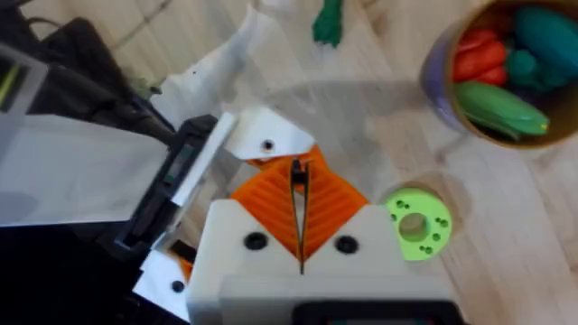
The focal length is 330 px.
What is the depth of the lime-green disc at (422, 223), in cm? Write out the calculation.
True span ~ 8.7 cm
Endpoints: (409, 187), (434, 254)
Apparent span = sqrt((434 - 409)**2 + (254 - 187)**2) = 72 px
Depth = focal length * true span / apparent span = 330 * 8.7 / 72 = 39.9 cm
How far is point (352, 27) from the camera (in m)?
0.376
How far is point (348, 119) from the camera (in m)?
0.396
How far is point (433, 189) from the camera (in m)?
0.404
